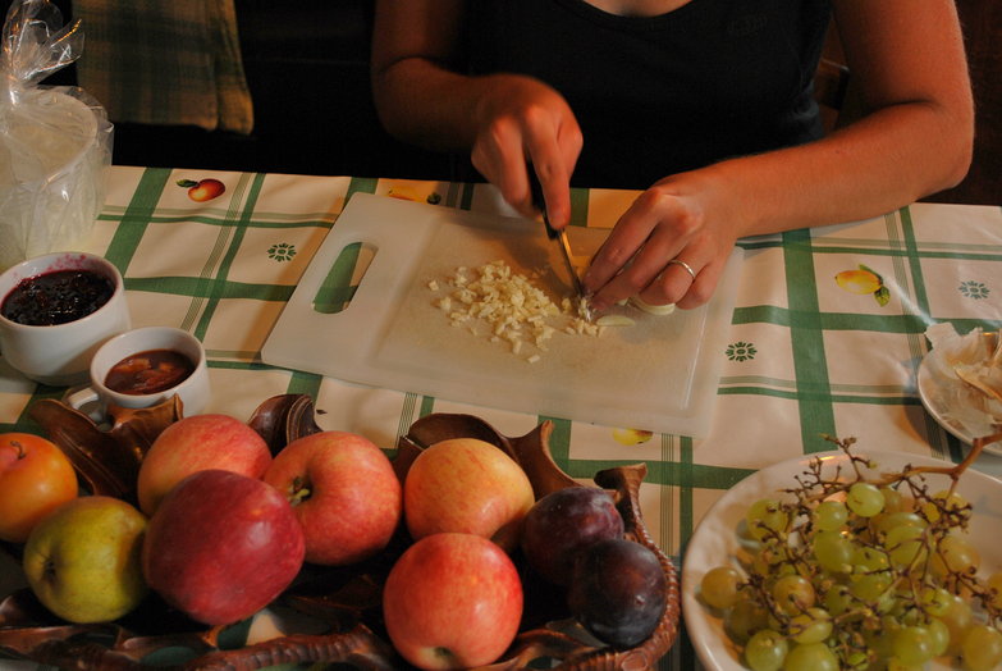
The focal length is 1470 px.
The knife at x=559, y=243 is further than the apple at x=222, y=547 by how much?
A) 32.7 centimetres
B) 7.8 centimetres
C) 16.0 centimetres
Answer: A
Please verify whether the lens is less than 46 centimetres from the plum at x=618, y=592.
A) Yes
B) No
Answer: B
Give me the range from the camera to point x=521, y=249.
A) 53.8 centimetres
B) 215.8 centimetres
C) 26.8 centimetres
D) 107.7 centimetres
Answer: D
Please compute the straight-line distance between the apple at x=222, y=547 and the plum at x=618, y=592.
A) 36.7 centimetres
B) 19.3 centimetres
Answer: B
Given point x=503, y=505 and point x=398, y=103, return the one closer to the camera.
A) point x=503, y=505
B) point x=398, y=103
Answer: A
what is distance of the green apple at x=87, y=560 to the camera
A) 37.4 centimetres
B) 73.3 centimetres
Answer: B
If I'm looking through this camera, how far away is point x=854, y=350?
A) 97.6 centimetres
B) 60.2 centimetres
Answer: A
